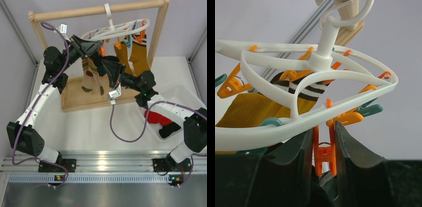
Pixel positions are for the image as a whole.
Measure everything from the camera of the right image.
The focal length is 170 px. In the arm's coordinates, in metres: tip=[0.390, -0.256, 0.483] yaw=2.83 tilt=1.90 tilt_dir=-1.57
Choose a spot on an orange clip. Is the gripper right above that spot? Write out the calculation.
Orange clip: pixel (324, 157)
Spot straight below the gripper: (323, 125)
Gap right in the picture ≈ 0.011 m
Gap up in the picture ≈ -0.023 m
Picture right, in the arm's axes = (cos(yaw), sin(yaw)) = (cos(2.83), sin(2.83)) = (-0.952, 0.307)
Picture up, in the arm's axes = (-sin(yaw), cos(yaw)) = (-0.307, -0.952)
Move = gap right * picture right + gap up * picture up = 0.011 * (-0.952, 0.307) + (-0.023) * (-0.307, -0.952) = (-0.003, 0.025) m
New position = tip + move = (0.390, -0.256) + (-0.003, 0.025) = (0.387, -0.231) m
Length of the move = sqrt((-0.003)^2 + 0.025^2) = 0.025 m
Lined up (within 0.02 m)? 0.025 >= 0.02, so no
